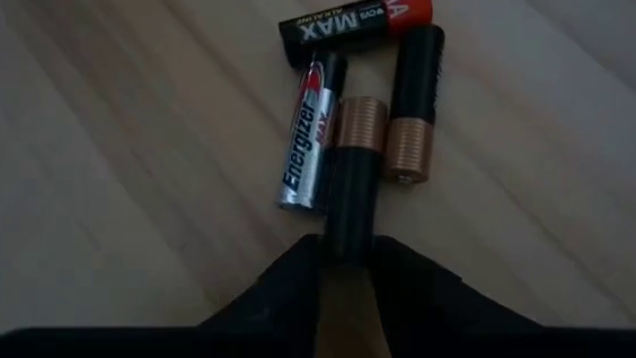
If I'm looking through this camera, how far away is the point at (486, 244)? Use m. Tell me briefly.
Roughly 0.107m from the viewpoint.
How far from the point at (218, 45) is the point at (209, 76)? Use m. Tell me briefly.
Best guess: 0.012m.
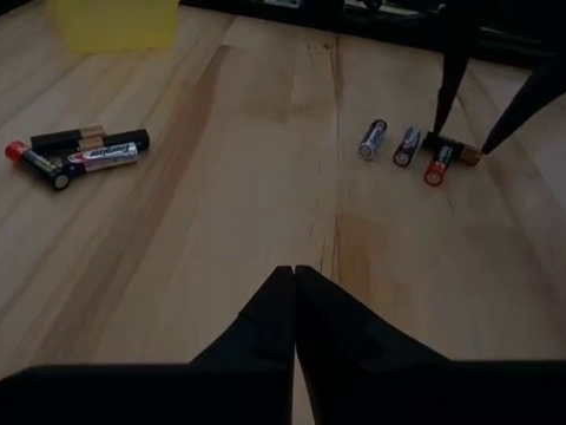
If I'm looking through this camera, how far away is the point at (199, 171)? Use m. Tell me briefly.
Roughly 0.276m from the viewpoint.
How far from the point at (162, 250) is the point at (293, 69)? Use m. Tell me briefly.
Best guess: 0.291m.
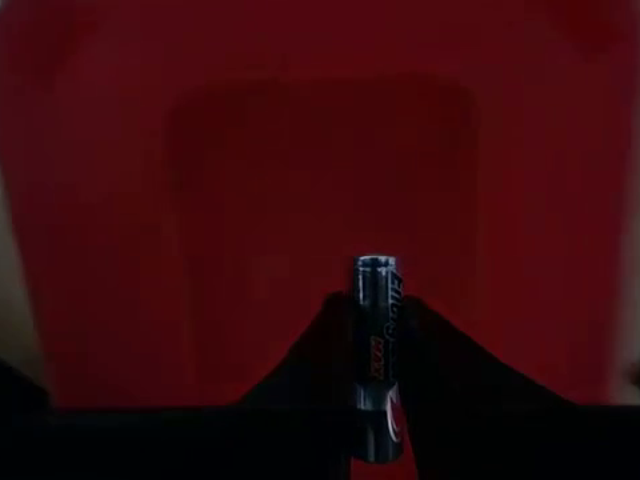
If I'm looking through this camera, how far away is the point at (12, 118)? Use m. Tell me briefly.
Roughly 0.141m from the viewpoint.
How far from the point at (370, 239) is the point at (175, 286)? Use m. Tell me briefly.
Best guess: 0.070m.
